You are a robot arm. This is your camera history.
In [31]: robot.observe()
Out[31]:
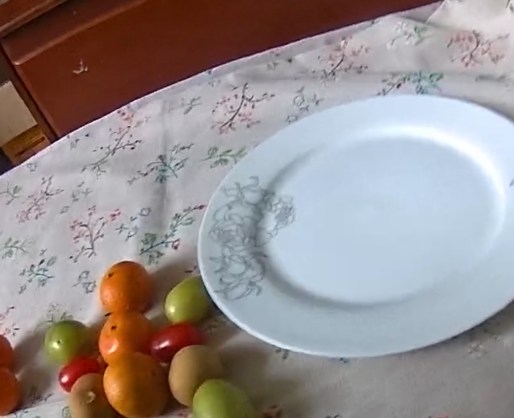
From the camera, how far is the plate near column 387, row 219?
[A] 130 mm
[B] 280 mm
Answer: B
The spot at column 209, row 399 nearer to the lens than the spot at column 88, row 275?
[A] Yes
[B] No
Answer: A
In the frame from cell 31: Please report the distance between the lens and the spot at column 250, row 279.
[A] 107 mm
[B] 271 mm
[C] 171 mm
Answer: B
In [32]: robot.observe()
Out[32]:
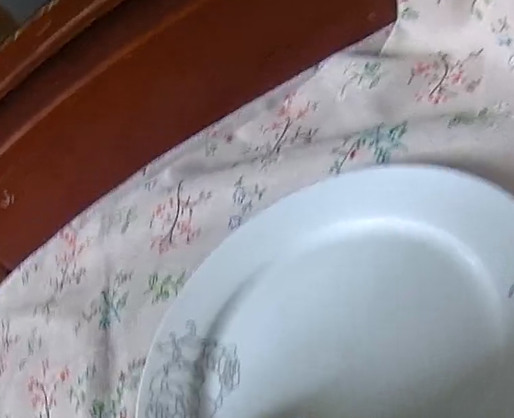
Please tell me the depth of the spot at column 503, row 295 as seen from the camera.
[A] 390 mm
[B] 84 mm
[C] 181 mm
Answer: C
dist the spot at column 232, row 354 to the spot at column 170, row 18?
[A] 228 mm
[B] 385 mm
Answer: A
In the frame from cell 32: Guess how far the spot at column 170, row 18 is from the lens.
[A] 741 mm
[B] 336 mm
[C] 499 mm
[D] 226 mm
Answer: B
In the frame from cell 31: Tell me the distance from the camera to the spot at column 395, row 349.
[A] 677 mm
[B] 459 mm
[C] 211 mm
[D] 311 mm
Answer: C
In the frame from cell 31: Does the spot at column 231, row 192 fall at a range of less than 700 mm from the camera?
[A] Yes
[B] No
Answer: A
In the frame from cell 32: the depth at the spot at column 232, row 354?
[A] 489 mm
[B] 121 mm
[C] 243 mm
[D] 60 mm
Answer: C
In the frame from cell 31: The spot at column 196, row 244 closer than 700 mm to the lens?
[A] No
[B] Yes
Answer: B
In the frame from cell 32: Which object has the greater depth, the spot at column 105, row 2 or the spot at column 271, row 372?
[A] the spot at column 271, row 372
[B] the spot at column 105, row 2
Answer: B
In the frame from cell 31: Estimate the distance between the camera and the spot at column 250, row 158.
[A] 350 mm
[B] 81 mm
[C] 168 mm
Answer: A
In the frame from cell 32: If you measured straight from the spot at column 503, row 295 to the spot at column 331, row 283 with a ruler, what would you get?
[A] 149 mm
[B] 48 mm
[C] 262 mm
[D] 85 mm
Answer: D
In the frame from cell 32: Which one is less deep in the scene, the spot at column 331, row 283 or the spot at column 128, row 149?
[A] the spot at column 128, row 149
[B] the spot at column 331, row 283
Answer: B
